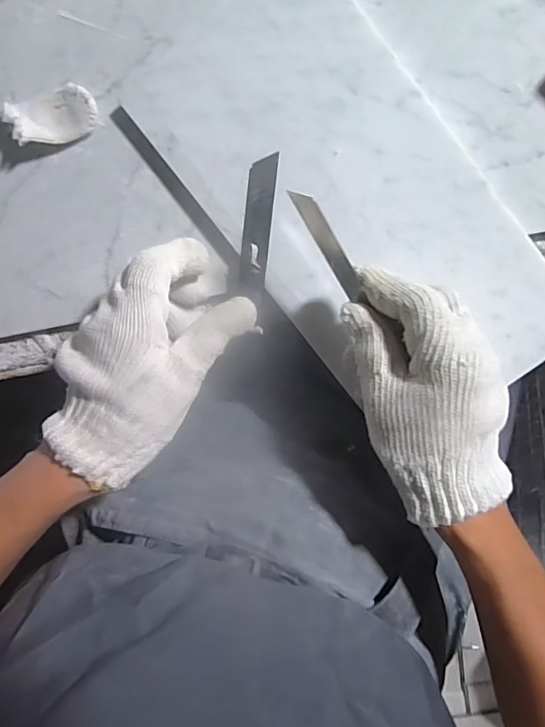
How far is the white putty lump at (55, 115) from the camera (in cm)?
31.4
